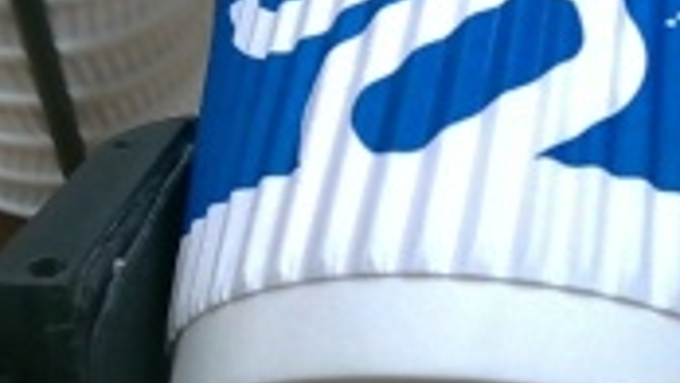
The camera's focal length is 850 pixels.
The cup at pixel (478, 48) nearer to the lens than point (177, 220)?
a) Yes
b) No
a)
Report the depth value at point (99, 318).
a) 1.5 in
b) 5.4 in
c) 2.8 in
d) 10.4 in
c)
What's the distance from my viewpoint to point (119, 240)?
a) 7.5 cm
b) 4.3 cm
a)
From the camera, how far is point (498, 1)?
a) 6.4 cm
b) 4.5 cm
a)
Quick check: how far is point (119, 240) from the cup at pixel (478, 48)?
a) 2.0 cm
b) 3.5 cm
b)
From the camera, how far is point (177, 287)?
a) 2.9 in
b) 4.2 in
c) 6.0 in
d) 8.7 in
a)
